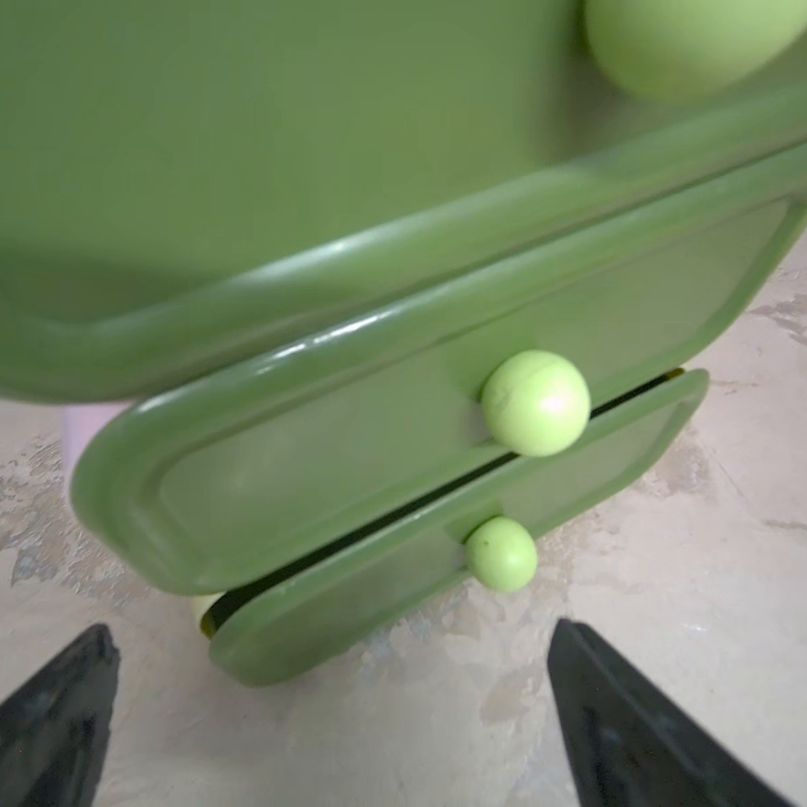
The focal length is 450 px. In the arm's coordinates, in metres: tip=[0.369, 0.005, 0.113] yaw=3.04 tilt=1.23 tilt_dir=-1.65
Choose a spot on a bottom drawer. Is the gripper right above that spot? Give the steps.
Bottom drawer: at (336, 592)
Where the gripper would land: (363, 733)
Error right in the image ≈ -0.004 m
Error up in the image ≈ 0.025 m
Image right, in the arm's axes = (cos(yaw), sin(yaw)) = (cos(3.04), sin(3.04)) = (-0.995, 0.101)
Image up, in the arm's axes = (-sin(yaw), cos(yaw)) = (-0.101, -0.995)
Move = error right · image right + error up · image up = -0.004 · (-0.995, 0.101) + 0.025 · (-0.101, -0.995) = (0.001, -0.025) m
Target = tip + move = (0.369, 0.005) + (0.001, -0.025) = (0.370, -0.020) m
Length of the move = √(0.001² + (-0.025)²) = 0.025 m
Lined up (within 0.02 m)? 0.025 ≥ 0.02, so no
